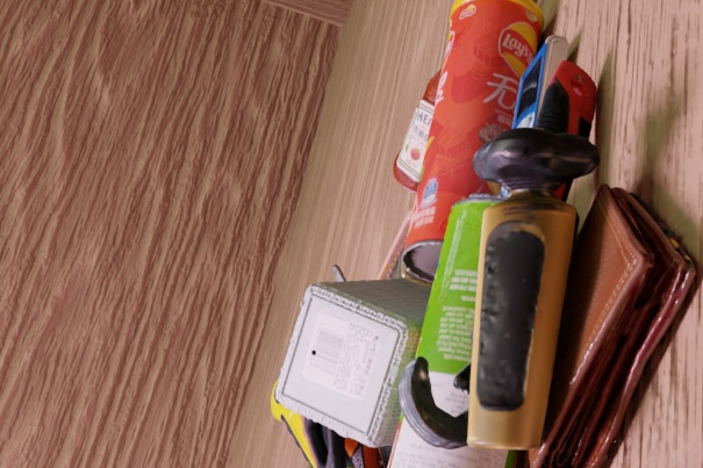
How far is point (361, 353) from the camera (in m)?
0.62
